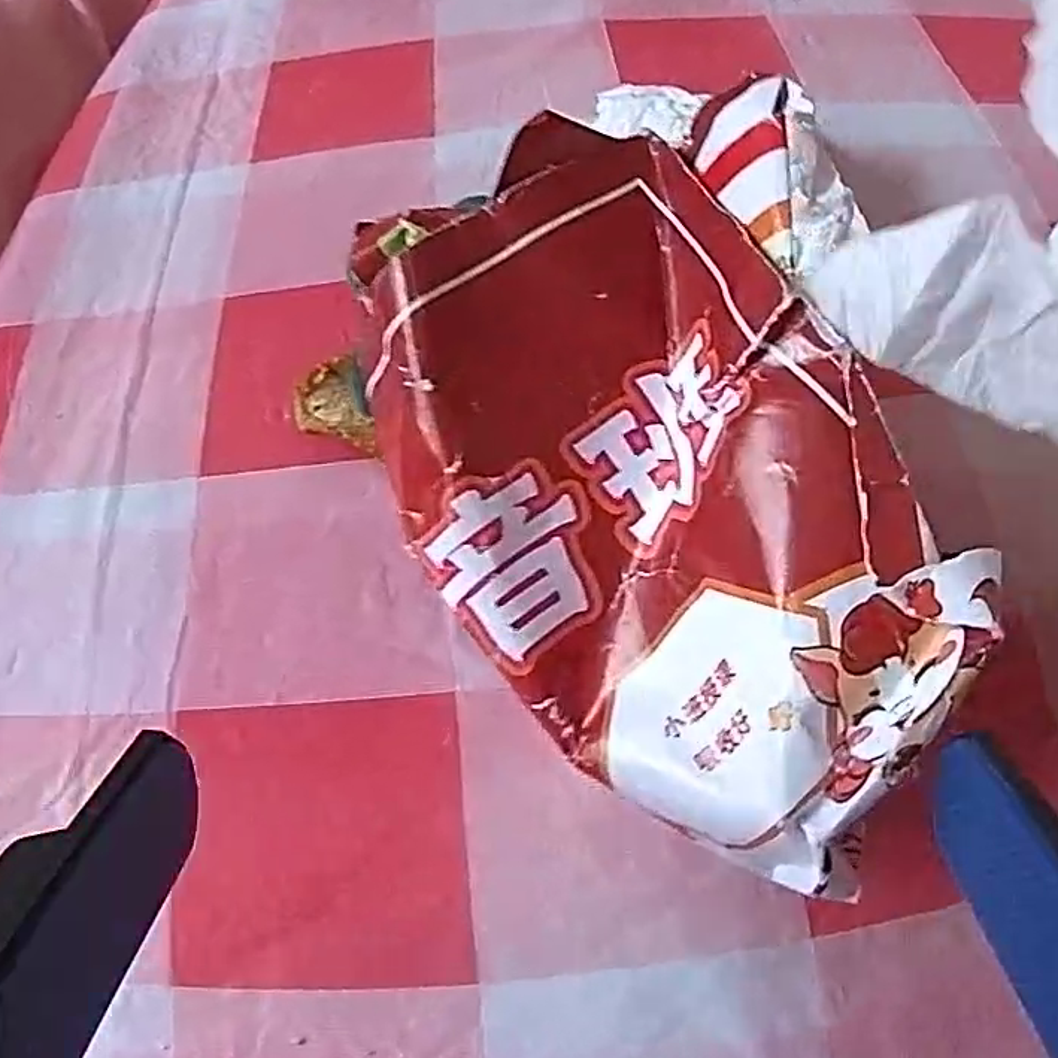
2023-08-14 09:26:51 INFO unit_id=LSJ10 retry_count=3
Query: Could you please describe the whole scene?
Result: A crumpled, glossy red package bearing white Chinese characters and a cartoon animal lies on a surface covered with a red and white checked cloth. Crumpled white material resembling tissue and a striped piece of packaging lie beside it, and a small brownish item is visible at its left edge. Two dark gripper jaws, one black and one blue, extend into view from the lower corners.
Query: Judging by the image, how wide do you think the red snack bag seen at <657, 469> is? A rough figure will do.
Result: Roughly 3in
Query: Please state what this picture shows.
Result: The picture shows a crumpled red and white package with large Chinese characters and a cartoon animal, lying on a red and white checked cloth between two gripper jaws.
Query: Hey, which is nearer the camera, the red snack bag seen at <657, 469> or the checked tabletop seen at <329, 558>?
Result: The red snack bag
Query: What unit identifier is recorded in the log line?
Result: The recorded unit identifier is LSJ10.
